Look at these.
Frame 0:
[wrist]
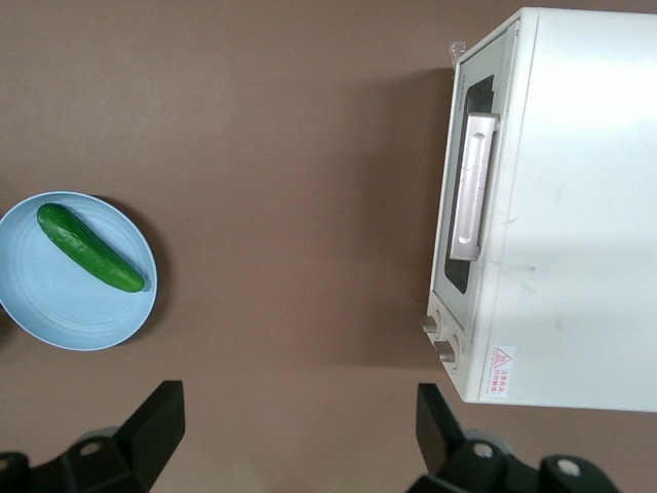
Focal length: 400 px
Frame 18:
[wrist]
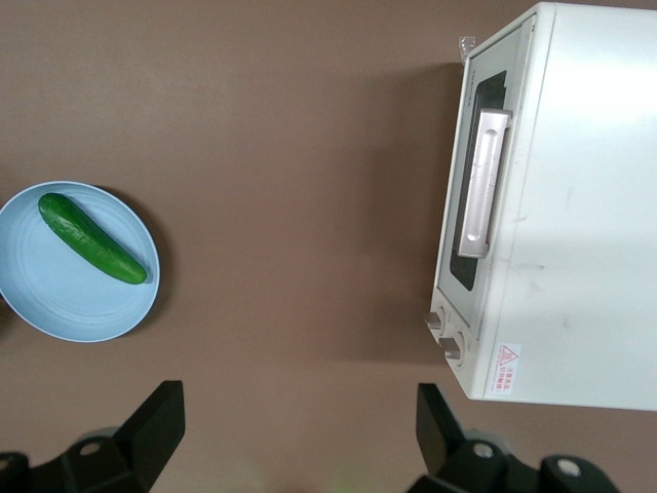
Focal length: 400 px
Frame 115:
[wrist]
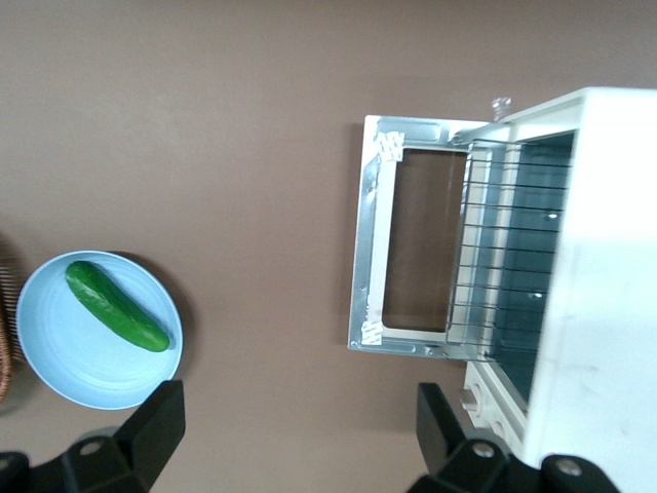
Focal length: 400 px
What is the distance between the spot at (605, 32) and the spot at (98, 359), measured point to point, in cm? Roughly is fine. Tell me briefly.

Around 78 cm.

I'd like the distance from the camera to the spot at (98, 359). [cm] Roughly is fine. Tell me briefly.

I'd say 56 cm.

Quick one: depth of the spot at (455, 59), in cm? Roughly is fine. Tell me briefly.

Maybe 48 cm.

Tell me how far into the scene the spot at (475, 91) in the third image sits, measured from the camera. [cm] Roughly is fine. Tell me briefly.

About 48 cm from the camera.

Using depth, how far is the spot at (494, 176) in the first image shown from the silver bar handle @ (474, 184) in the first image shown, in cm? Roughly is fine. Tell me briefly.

About 2 cm.

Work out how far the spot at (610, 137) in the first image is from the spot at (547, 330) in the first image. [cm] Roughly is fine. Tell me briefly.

Around 18 cm, point to point.

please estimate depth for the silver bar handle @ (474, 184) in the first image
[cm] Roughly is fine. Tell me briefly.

I'd say 35 cm.

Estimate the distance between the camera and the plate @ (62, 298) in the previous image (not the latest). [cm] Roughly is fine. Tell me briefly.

I'd estimate 56 cm.

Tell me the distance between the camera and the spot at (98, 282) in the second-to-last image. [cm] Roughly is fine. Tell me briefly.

Estimated at 56 cm.

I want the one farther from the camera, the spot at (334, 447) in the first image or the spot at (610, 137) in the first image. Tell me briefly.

I think the spot at (334, 447) in the first image.

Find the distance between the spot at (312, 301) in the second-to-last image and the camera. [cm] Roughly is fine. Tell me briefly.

Around 58 cm.

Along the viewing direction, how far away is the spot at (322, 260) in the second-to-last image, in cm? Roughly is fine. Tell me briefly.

Roughly 56 cm from the viewpoint.

